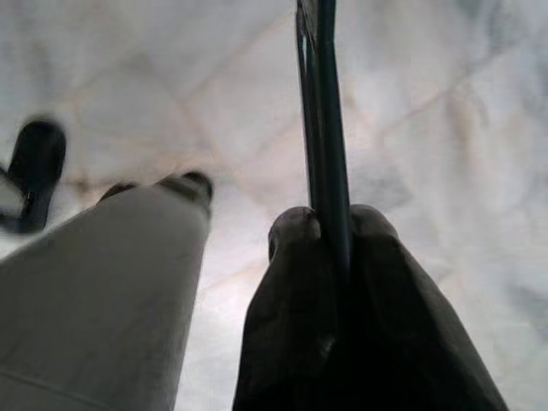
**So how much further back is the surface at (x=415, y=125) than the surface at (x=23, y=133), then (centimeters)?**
9.2cm.

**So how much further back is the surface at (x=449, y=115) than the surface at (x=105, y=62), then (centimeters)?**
9.0cm.

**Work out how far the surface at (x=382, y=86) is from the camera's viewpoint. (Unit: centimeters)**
62.2cm.

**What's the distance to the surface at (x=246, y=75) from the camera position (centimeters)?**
58.9cm.

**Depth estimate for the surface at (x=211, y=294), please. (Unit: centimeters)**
63.9cm.

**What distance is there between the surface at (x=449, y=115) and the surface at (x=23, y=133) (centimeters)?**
74.3cm.

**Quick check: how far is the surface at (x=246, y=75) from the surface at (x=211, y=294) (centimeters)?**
39.6cm.

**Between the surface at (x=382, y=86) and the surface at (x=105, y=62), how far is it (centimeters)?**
47.5cm.

